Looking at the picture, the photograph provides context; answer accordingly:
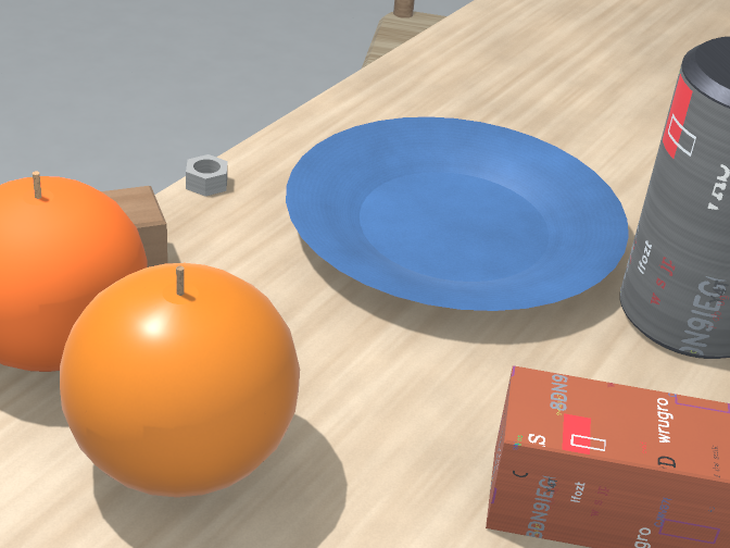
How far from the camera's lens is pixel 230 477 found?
0.387 meters

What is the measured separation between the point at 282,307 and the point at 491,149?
160 millimetres

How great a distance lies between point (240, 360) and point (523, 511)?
0.367ft

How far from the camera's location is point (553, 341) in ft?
1.626

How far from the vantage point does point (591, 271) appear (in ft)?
1.686

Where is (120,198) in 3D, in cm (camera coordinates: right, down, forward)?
(-10.4, -3.2, 50.2)

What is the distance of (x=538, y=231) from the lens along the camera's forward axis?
55.5cm

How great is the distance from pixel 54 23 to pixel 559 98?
6.798 ft

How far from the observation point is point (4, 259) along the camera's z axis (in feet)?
1.350

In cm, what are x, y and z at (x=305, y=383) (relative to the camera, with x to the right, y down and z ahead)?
(-2.3, 4.3, 46.2)

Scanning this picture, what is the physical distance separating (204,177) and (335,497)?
0.199m

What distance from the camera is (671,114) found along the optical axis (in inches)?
18.01

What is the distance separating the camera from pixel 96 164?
6.920ft

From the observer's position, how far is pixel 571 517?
39.8 cm

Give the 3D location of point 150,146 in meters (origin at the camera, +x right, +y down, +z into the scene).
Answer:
(-0.397, -0.236, 2.175)

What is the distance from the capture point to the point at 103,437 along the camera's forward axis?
37.3 cm

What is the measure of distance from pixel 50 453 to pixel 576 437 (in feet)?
0.612
